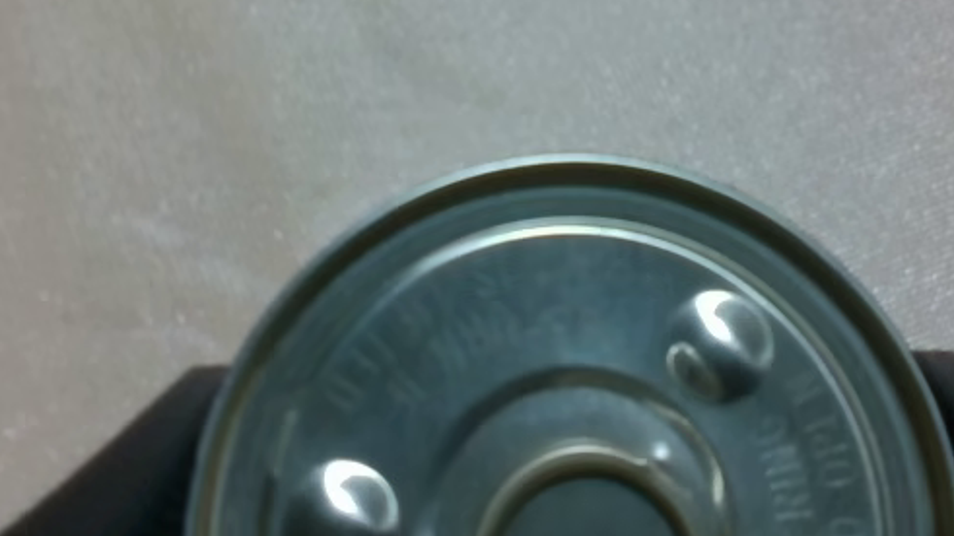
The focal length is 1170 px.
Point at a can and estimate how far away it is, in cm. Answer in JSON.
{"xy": [572, 383], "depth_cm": 9.1}
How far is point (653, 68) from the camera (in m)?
0.142
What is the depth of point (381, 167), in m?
0.137
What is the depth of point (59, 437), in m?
0.129
